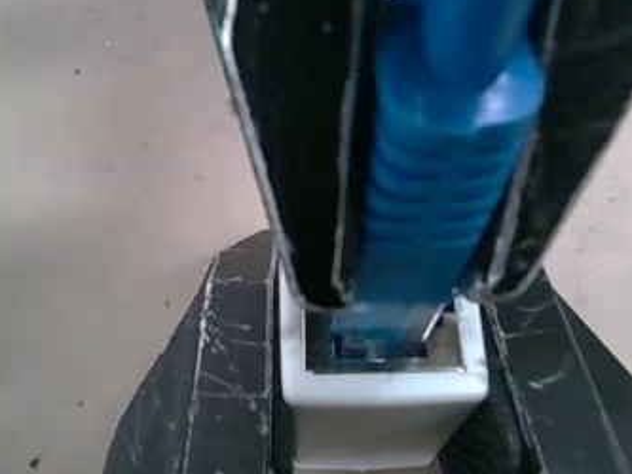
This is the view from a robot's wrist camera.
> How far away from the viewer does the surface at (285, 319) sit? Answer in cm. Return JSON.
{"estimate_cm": 7.1}
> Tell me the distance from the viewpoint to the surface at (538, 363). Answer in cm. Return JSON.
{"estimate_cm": 6.8}
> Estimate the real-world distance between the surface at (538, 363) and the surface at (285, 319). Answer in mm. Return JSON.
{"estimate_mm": 23}
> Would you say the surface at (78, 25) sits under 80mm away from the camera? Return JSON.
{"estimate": false}
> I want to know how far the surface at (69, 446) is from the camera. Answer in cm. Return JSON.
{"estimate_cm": 9.3}
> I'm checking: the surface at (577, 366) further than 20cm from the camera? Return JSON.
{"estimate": false}
